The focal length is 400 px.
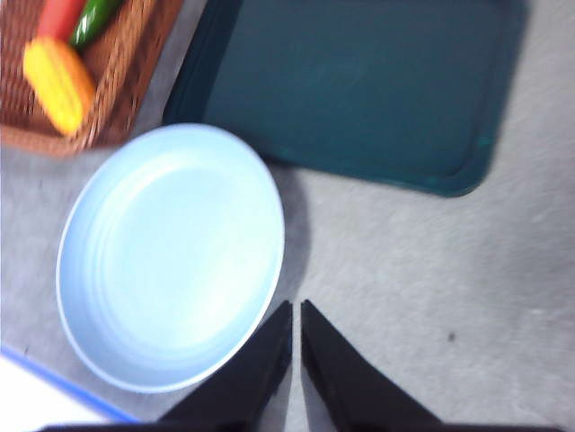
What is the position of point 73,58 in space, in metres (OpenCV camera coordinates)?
(-0.193, -0.136, 0.355)

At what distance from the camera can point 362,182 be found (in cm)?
28.7

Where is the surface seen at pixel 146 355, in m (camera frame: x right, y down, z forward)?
(-0.109, 0.104, 0.299)

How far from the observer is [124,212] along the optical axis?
13.93 inches

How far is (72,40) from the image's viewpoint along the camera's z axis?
37.9 cm

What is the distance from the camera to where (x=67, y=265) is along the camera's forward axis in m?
0.332

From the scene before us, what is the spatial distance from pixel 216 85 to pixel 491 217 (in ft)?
0.800

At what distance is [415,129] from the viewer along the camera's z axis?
281mm

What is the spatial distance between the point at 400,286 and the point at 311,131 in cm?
13.2

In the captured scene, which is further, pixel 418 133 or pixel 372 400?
pixel 418 133

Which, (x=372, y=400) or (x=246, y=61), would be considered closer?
(x=372, y=400)

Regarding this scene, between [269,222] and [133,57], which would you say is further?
[133,57]

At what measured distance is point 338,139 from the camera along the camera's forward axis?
0.980 ft

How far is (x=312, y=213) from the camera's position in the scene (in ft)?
0.965

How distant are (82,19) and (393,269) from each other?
353mm

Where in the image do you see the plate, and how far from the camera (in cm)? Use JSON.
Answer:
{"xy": [172, 256], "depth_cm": 32.5}

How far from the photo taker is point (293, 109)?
1.049ft

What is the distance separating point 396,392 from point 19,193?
45.1cm
